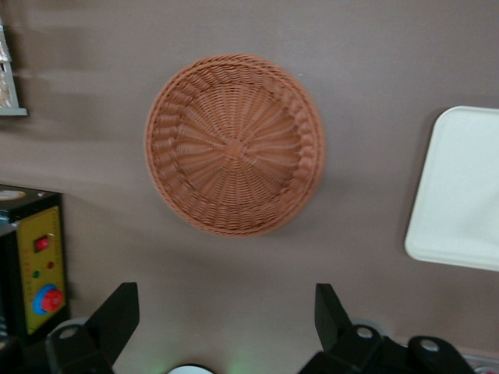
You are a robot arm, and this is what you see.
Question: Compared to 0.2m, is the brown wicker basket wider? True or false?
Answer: True

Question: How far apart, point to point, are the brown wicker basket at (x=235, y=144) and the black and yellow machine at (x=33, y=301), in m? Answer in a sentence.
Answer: Measured in 3D, the distance from the brown wicker basket at (x=235, y=144) to the black and yellow machine at (x=33, y=301) is 0.478m.

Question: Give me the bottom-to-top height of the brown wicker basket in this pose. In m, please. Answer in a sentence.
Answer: In this pose, the height of the brown wicker basket is 0.061m.

